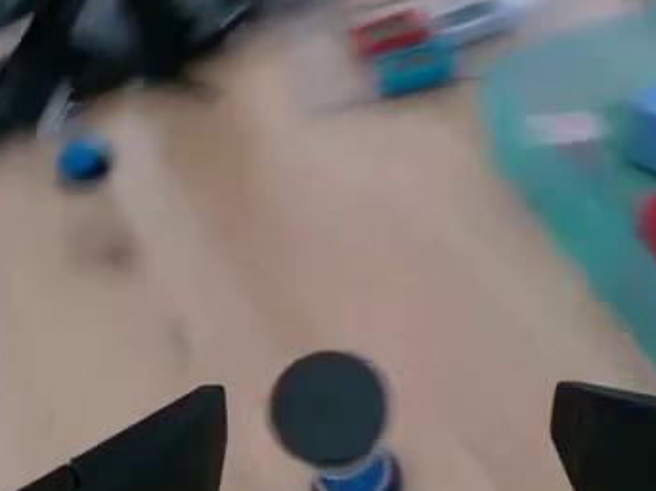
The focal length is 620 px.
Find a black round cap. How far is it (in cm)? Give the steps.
Pixel: (328, 398)
Endpoints: (270, 409), (385, 409)
Span in pixels = 385 - 270 = 115 px
Real span ≈ 4.4 cm
Depth = focal length × real span / span in pixels = 620 × 4.4 / 115 = 23.7 cm
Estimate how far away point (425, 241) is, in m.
0.405
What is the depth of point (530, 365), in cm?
34.2
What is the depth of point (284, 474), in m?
0.327
